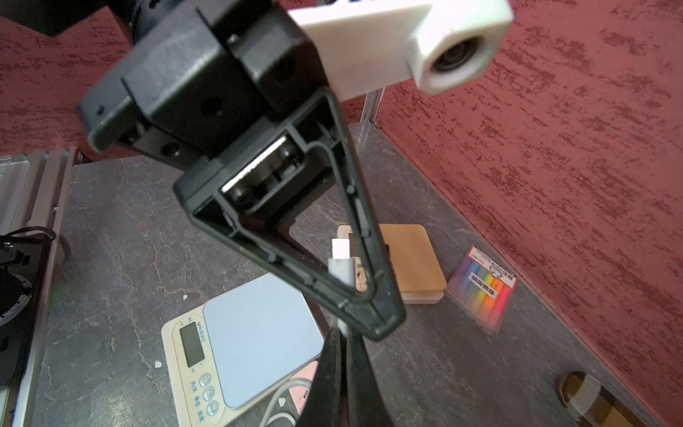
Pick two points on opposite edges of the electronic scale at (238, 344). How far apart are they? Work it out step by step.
Physical span ≈ 13.0 cm
Opposite edges: (209, 300), (261, 398)
Span in pixels = √((261 - 209)² + (398 - 300)²) = 111 px
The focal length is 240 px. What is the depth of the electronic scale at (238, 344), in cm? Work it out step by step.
Depth = focal length · physical span / span in pixels = 240 · 13.0 / 111 = 28.1 cm
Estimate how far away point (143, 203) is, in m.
0.434
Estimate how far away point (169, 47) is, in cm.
6.2
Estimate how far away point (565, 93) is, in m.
0.368
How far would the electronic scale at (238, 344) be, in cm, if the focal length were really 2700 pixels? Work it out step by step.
Depth = focal length · physical span / span in pixels = 2700 · 13.0 / 111 = 316.2 cm
